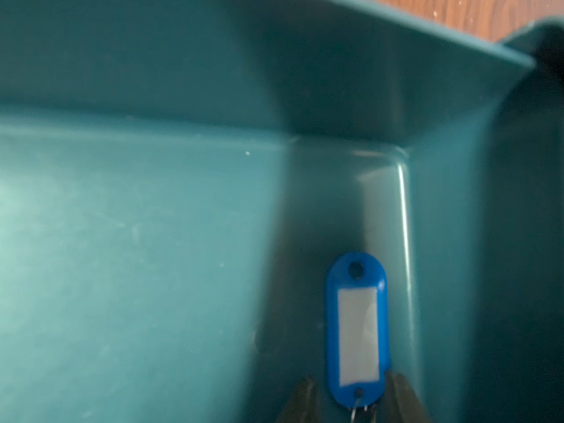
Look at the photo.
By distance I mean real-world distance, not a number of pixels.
The spot at pixel (15, 313) and the spot at pixel (224, 284) are 4.7 cm apart.
The scene depth at the spot at pixel (224, 284) is 9.9 cm.
The estimated depth of the spot at pixel (282, 379) from the camera is 10.2 cm.
The scene depth at the spot at pixel (217, 339) is 9.7 cm.
In this image, the depth of the spot at pixel (174, 299) is roughly 9.4 cm.
Measured in 3D, the distance from the spot at pixel (290, 203) to the spot at pixel (174, 299) is 4.6 cm.
The z-distance from the camera to the spot at pixel (15, 313) is 7.9 cm.
The estimated depth of the spot at pixel (290, 203) from the camera is 10.8 cm.
